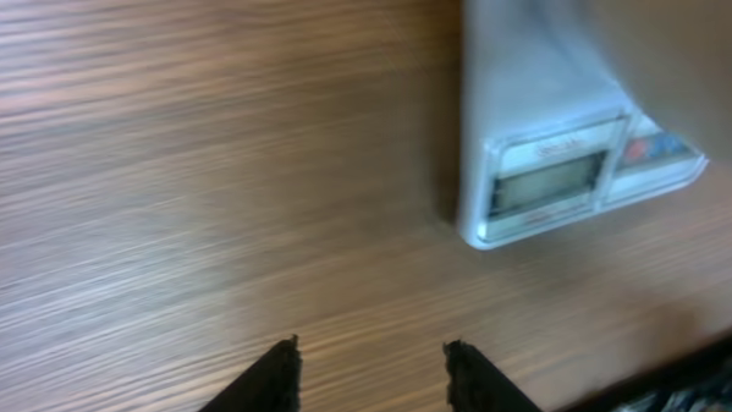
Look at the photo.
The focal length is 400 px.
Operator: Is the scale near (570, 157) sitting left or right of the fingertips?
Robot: To center on the scale near (570, 157), the arm must translate right.
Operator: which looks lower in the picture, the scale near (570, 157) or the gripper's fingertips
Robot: In the picture, the gripper's fingertips appear lower than the scale near (570, 157).
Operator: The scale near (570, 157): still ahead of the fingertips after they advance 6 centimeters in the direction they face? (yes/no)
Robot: Yes
